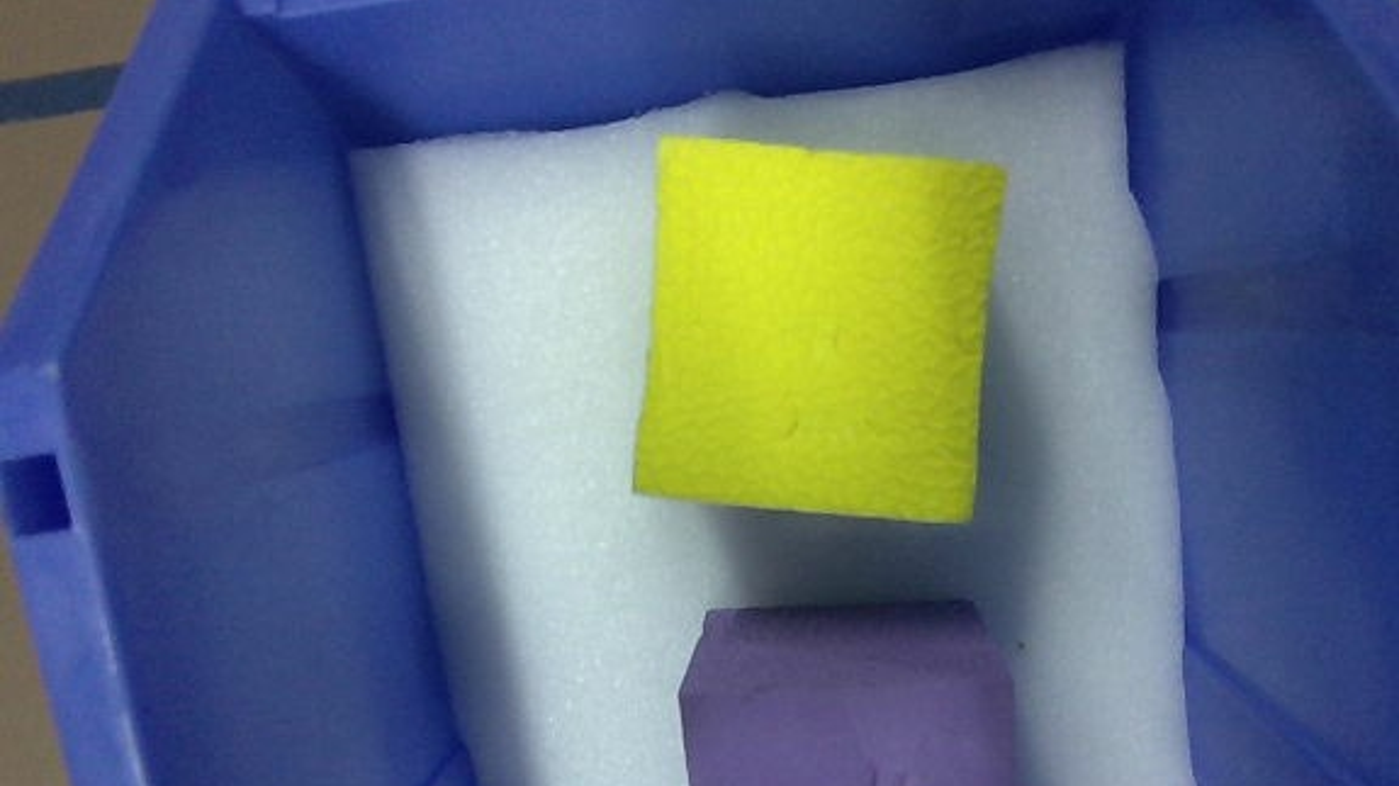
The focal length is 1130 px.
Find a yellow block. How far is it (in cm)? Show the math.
Position in the image: (823, 327)
Edges: (802, 512), (833, 149)
Span in the image = sqrt((833 - 802)**2 + (512 - 149)**2) = 364 px
Physical span ~ 6.1 cm
Depth = focal length * physical span / span in the image = 1130 * 6.1 / 364 = 18.9 cm
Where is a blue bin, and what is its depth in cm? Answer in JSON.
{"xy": [169, 648], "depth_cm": 16.4}
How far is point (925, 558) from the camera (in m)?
0.258
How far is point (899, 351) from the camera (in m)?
0.190
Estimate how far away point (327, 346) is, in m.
0.227
